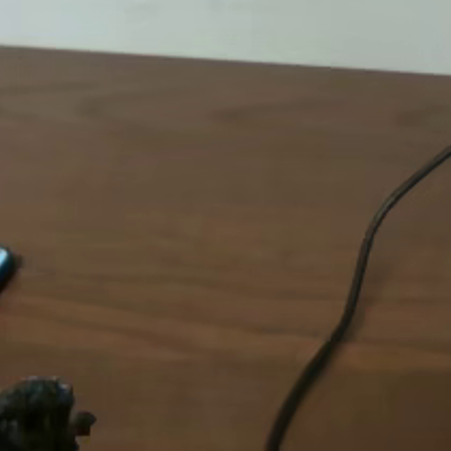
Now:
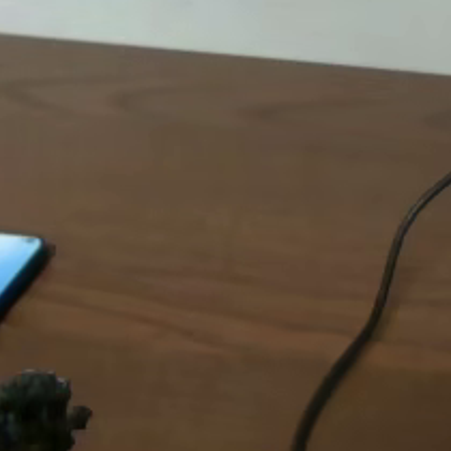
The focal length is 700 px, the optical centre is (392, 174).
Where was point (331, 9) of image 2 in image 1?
[300, 10]
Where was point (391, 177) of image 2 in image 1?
[363, 176]
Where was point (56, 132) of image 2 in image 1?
[23, 141]
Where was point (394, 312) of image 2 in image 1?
[366, 312]
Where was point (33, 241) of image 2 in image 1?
out of view
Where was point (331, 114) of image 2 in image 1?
[302, 116]
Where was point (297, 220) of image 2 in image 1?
[268, 222]
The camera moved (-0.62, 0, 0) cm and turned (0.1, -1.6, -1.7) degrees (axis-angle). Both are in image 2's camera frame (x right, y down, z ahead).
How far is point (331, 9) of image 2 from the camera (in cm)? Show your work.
In image 1: (300, 10)
Lens distortion: small
Without the rotation = (300, 10) rotated by (-0.1, 1.6, 1.7) degrees = (325, 9)
Shift in x = 325 - 331 = -6 px, too small to triangulate
Estimated depth: about 59.8 cm
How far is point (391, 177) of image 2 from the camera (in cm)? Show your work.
In image 1: (363, 176)
Lens distortion: small
Without the rotation = (363, 176) rotated by (-0.1, 1.6, 1.7) degrees = (382, 177)
Shift in x = 382 - 391 = -9 px, too small to triangulate
Estimated depth: about 46.5 cm
